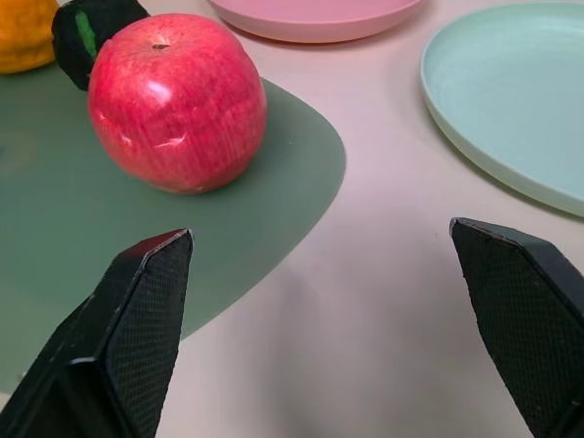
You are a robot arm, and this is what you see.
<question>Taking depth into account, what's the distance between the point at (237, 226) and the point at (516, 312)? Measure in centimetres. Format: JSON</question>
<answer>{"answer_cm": 12.8}</answer>
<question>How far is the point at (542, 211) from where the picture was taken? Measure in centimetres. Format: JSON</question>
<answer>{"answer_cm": 18.6}</answer>
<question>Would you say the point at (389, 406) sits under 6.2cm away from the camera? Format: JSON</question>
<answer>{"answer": false}</answer>
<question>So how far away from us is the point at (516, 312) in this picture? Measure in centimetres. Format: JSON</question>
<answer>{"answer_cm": 7.5}</answer>
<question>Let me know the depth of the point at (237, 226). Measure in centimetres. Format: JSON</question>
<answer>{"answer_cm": 18.2}</answer>
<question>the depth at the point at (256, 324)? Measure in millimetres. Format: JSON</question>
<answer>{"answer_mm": 154}</answer>
